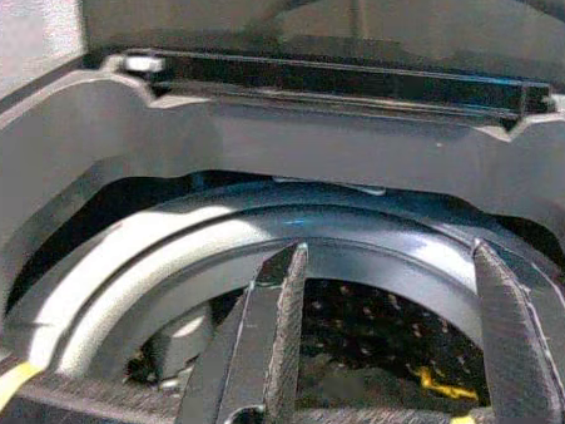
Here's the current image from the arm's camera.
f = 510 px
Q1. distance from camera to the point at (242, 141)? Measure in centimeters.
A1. Roughly 42.9 cm from the viewpoint.

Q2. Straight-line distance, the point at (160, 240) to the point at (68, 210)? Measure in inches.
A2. It's about 4.0 in.

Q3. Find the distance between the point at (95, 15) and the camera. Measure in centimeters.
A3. Somewhere near 42.1 cm.

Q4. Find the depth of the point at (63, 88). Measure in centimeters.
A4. Looks like 36.3 cm.

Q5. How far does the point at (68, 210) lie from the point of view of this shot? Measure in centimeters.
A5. Somewhere near 39.3 cm.

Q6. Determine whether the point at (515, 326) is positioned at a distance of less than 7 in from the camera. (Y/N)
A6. Y.

